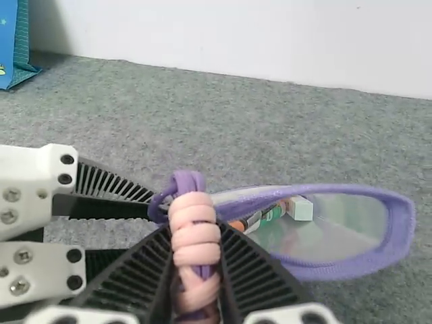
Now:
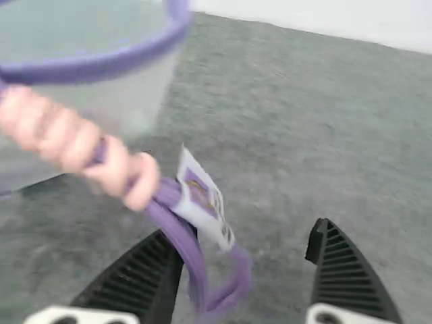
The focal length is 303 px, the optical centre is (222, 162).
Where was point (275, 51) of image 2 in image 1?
[357, 113]
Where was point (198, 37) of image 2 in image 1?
[284, 103]
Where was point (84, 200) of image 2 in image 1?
hidden
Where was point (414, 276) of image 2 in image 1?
out of view
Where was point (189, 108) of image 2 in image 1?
[274, 163]
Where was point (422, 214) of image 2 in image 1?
out of view
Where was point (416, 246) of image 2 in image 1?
out of view
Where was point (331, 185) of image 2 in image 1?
[417, 243]
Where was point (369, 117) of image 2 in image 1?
out of view
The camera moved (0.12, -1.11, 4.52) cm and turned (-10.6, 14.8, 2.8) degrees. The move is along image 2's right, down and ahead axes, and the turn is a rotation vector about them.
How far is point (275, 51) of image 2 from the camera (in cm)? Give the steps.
In image 1: (357, 113)
Lens distortion: small
With the camera's turn undone = (357, 113) rotated by (10.6, -14.8, -2.8) degrees = (271, 54)
Disparity in x = 271 - 275 = -4 px, too small to triangulate
Depth by eye ≈ 44.4 cm
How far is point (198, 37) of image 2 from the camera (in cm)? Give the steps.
In image 1: (284, 103)
Lens distortion: small
With the camera's turn undone = (284, 103) rotated by (10.6, -14.8, -2.8) degrees = (201, 42)
Disparity in y = 42 - 37 = 5 px, too small to triangulate
Depth by eye ≈ 43.1 cm
